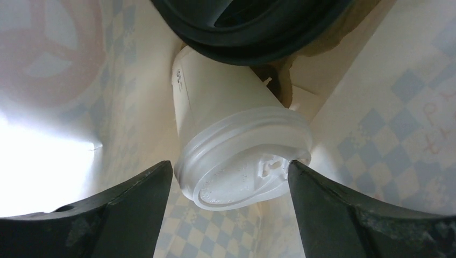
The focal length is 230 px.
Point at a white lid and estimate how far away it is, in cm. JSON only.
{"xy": [232, 167], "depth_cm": 13.1}
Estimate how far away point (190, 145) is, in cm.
12.9
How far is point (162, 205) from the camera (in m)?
0.128
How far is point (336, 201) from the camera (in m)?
0.079
